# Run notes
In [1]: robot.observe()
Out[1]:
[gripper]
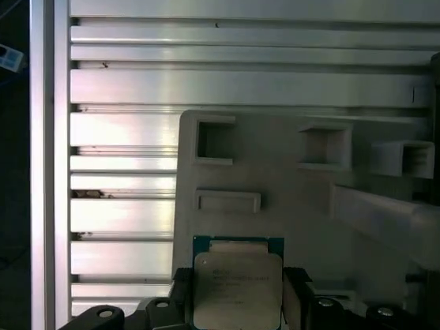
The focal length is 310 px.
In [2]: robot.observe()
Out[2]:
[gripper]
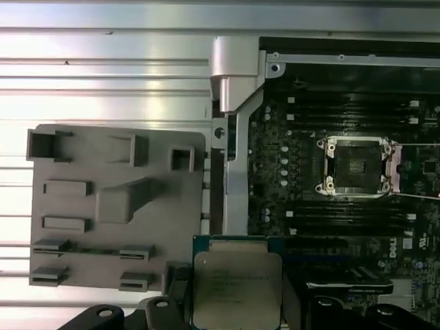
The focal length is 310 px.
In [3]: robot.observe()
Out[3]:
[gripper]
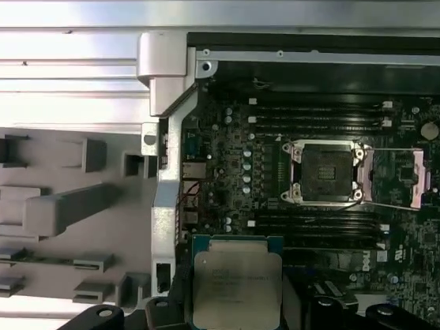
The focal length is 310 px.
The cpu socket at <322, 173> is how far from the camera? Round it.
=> approx. 36 centimetres
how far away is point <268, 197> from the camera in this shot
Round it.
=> approx. 36 centimetres
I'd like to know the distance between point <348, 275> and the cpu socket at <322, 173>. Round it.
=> approx. 12 centimetres
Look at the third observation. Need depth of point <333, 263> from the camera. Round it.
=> approx. 37 centimetres
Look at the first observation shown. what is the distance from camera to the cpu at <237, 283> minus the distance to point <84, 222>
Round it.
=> approx. -14 centimetres
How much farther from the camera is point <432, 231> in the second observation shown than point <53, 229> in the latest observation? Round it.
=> 15 centimetres
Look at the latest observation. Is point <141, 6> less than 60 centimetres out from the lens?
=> yes
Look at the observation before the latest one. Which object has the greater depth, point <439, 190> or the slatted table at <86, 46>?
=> the slatted table at <86, 46>
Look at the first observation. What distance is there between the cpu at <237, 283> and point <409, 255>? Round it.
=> approx. 9 centimetres
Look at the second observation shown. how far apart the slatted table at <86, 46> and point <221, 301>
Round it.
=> approx. 37 centimetres
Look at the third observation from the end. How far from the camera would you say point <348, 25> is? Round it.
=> approx. 29 centimetres
